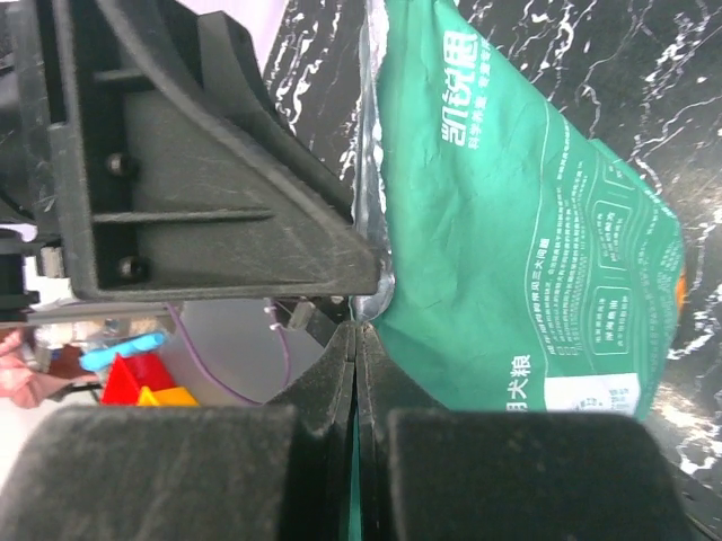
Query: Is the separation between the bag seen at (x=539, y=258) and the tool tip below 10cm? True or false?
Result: true
